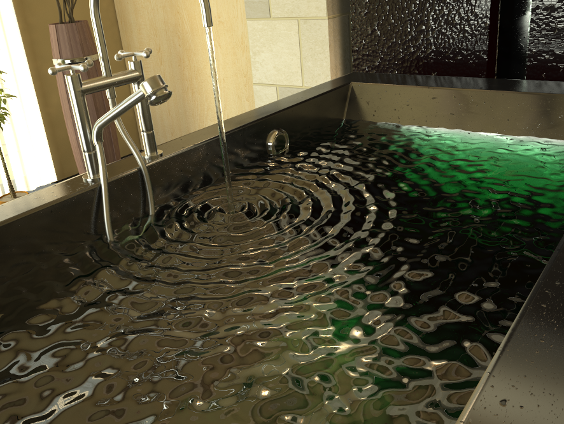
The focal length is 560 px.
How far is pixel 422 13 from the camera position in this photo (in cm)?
217

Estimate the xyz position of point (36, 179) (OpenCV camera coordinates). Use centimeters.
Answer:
(-149, -20, 345)

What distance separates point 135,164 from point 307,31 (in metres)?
1.45

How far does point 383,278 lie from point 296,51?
1.81m

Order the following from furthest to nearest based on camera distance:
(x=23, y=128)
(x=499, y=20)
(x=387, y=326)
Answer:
(x=23, y=128) > (x=499, y=20) > (x=387, y=326)

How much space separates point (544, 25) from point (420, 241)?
1.27 meters

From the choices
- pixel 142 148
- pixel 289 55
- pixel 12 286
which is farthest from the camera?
pixel 142 148

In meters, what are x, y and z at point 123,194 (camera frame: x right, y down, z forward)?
(-0.35, -0.04, 1.27)

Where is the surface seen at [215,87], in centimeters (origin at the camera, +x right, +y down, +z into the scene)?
(-14, -26, 118)

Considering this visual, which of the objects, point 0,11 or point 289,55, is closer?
point 289,55

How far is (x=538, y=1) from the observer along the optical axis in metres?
1.92

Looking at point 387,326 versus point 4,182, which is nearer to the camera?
point 387,326

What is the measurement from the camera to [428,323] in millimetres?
851

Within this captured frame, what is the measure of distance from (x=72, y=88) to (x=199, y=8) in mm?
2291

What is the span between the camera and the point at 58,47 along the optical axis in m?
2.67

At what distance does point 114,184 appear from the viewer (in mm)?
1246

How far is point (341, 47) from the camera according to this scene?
8.34 feet

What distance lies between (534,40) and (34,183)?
282cm

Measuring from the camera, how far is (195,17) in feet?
10.8

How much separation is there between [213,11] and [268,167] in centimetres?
196

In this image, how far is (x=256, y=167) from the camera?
5.12 feet

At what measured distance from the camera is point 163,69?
143 inches
